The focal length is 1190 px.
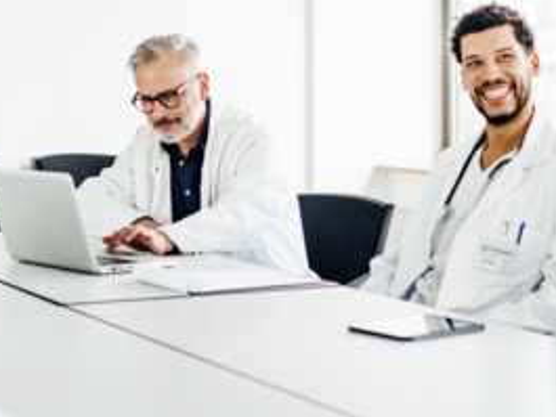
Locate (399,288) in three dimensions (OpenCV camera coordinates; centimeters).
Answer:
(33, 22, 338)

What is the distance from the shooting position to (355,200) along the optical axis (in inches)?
151

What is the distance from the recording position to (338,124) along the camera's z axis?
20.2 feet

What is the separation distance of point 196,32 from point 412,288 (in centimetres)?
276

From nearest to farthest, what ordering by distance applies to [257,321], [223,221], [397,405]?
[397,405] → [257,321] → [223,221]

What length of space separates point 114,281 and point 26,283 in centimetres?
22

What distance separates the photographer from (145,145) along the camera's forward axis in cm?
416

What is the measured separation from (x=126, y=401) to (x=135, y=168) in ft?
8.07

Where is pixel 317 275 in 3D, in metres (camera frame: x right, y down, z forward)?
(0.13, 0.22, 4.00)

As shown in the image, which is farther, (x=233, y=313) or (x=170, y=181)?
(x=170, y=181)

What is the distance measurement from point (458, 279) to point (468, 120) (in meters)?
3.43

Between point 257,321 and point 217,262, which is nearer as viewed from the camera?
point 257,321

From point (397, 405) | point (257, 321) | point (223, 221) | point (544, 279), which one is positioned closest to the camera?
point (397, 405)

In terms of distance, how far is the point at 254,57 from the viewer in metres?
5.96

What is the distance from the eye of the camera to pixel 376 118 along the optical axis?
20.5 feet

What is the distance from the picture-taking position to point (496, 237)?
307 centimetres

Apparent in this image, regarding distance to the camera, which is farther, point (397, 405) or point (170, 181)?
point (170, 181)

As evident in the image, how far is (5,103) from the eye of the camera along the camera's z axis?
17.7 ft

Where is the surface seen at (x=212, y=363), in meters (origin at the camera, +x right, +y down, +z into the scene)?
(-0.11, 0.27, 2.05)

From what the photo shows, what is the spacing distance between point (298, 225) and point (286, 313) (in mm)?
1423

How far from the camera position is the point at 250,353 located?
2.15m

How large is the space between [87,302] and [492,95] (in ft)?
4.30

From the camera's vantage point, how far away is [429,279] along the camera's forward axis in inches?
132
